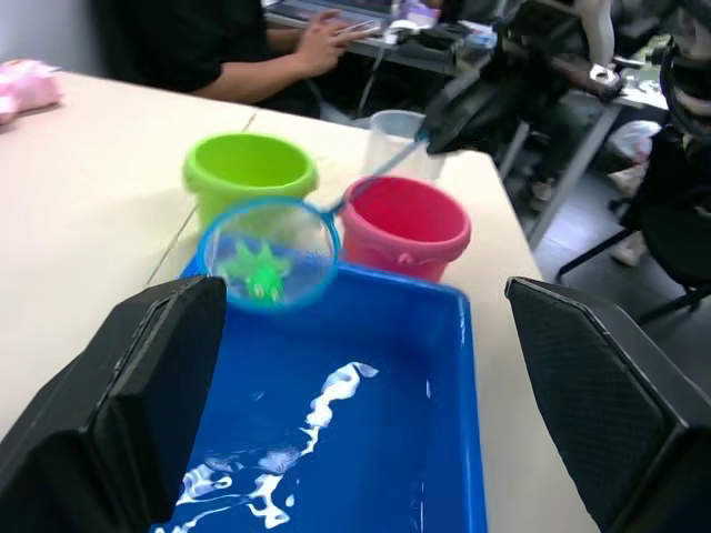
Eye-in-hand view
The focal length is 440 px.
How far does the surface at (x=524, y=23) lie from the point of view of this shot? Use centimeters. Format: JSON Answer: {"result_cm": 22.2}
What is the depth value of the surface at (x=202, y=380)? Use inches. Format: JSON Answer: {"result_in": 3.2}
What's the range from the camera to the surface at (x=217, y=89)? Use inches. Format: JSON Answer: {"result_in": 33.6}
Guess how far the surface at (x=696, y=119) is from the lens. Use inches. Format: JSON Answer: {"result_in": 11.2}
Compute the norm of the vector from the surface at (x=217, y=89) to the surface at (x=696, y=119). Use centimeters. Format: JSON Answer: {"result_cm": 79.9}
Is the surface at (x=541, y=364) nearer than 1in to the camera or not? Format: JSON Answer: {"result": false}
